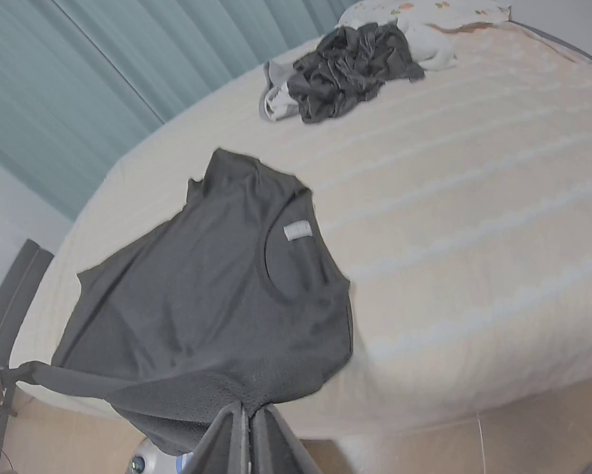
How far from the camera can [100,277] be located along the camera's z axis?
1.473ft

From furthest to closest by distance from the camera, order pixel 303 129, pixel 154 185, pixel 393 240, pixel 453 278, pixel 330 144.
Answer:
pixel 154 185 > pixel 303 129 > pixel 330 144 > pixel 393 240 > pixel 453 278

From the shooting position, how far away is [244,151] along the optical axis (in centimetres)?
52.7

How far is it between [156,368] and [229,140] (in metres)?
0.558

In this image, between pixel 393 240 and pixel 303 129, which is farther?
pixel 303 129

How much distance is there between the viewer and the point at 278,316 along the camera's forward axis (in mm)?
242

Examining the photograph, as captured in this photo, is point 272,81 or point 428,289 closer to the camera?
point 428,289

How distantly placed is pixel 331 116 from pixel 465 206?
31.0 cm

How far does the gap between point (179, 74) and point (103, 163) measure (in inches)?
40.83

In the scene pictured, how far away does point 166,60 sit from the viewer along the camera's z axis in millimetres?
1300

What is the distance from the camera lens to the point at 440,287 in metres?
0.207

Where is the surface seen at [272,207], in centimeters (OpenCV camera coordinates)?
(-3.3, -4.2, 35.5)

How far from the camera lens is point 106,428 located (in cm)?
62.1

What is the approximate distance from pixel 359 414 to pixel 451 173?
28.5 cm

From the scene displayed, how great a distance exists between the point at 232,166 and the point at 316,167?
0.179m

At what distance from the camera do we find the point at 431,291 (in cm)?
20.8

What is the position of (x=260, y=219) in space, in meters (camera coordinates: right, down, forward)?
(-0.050, -0.025, 0.351)

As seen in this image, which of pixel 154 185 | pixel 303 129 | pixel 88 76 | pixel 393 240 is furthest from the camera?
pixel 88 76

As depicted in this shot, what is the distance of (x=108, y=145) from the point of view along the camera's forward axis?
1.592 metres

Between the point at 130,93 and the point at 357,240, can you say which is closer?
the point at 357,240

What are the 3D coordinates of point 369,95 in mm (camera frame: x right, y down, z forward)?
(151, -277, 463)

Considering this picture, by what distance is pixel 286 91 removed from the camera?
1.652ft

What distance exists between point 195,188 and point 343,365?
1.424 feet
